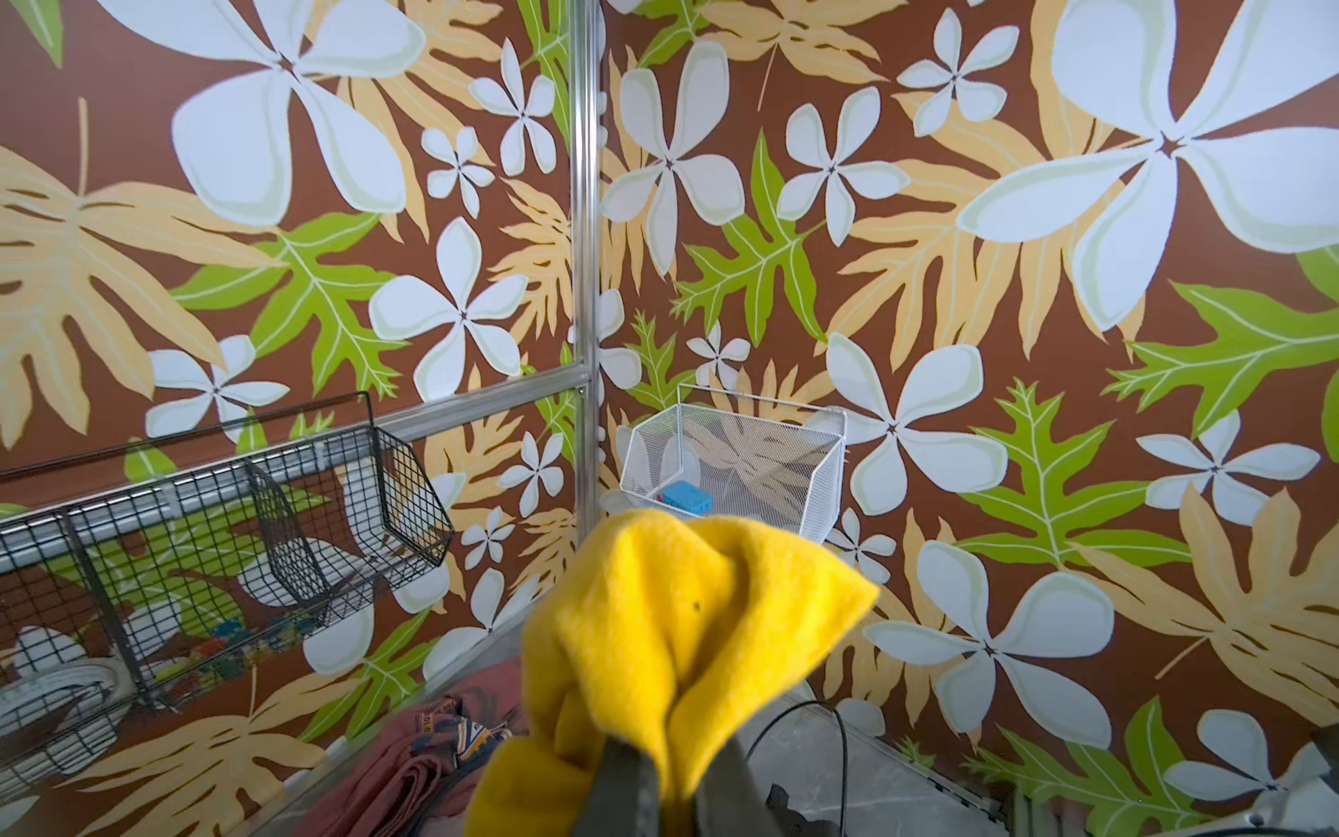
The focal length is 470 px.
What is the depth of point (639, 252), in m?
0.716
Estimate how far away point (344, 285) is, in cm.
50.1
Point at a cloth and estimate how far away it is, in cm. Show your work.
Position in the image: (690, 617)
Edge pixels: (537, 605), (718, 750)
Size in pixels = √((718 − 537)² + (750 − 605)²) = 232 px
Real size ≈ 4.0 cm
Depth = focal length × real size ÷ size in pixels = 470 × 4.0 ÷ 232 = 8.1 cm
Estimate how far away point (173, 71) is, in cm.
36.7
